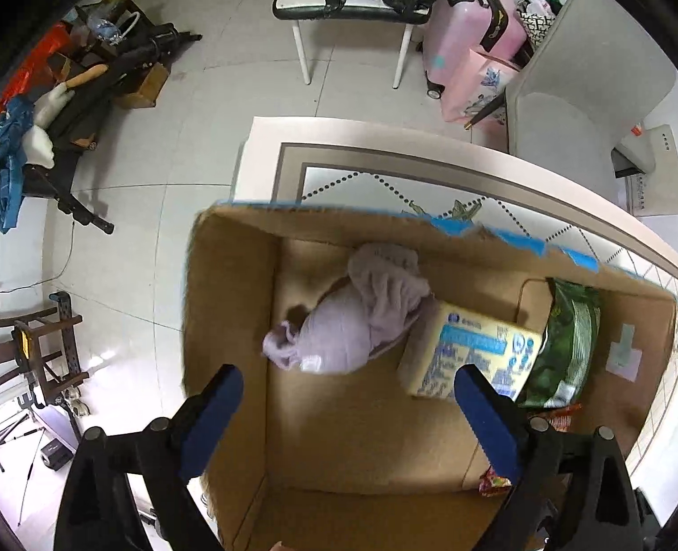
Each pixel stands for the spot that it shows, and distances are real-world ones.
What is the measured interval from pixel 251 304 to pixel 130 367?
1.355m

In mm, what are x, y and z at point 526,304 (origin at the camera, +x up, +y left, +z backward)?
(-23, -156, -189)

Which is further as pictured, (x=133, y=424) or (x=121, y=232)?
(x=133, y=424)

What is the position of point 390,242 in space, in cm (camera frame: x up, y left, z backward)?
(1.8, -2.7, -14.1)

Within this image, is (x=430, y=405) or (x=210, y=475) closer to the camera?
(x=210, y=475)

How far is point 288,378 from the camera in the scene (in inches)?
7.94

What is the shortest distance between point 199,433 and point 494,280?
0.212m

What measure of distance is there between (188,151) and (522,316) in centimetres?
118.0

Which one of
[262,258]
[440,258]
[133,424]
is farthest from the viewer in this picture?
[133,424]

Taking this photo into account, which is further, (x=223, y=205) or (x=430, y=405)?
(x=430, y=405)

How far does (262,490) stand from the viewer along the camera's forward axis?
0.189 meters

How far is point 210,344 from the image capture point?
0.113 meters

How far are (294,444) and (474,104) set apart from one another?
3.199 feet

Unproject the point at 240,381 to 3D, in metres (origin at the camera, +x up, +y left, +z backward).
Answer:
(-0.044, 0.042, -0.103)

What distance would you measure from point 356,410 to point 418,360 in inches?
3.24

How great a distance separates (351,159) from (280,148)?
0.057 meters

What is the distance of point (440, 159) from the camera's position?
19.3 centimetres

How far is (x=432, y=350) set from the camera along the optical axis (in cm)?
15.0

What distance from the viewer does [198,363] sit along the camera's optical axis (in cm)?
10.3

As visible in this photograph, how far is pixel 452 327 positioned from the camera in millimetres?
150

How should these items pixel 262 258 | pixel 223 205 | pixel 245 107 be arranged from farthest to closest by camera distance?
1. pixel 245 107
2. pixel 262 258
3. pixel 223 205

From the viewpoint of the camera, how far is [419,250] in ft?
0.549

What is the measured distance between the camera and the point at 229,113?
0.891 meters
